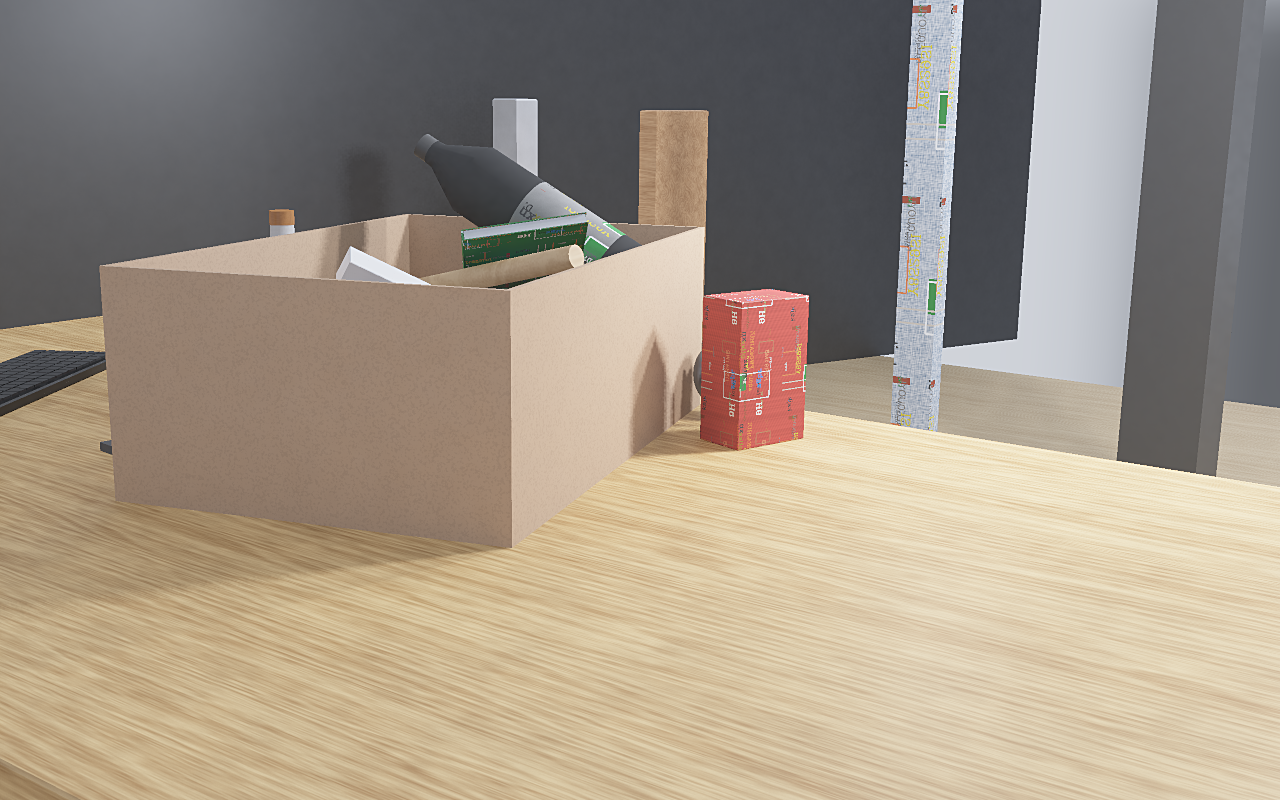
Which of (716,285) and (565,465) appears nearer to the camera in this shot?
(565,465)

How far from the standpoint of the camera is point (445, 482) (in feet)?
3.943

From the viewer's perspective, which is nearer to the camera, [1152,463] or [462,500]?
[462,500]

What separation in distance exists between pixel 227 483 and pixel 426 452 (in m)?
0.205

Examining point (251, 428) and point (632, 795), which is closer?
point (632, 795)

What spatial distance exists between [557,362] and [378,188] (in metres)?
3.715

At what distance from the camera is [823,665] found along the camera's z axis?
0.959m

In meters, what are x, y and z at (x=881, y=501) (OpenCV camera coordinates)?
(0.231, 0.097, 1.346)

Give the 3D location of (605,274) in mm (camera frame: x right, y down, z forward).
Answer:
(-34, -122, 1370)

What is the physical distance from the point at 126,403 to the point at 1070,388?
485.8 centimetres

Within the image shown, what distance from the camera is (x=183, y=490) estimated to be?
4.223 ft

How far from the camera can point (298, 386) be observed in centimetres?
122.7

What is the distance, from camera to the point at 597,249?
1.598 metres

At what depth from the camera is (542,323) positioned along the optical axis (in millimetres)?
1221

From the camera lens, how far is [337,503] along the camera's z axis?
1.239 metres

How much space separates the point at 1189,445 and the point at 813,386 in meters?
2.255

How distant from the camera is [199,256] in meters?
1.398
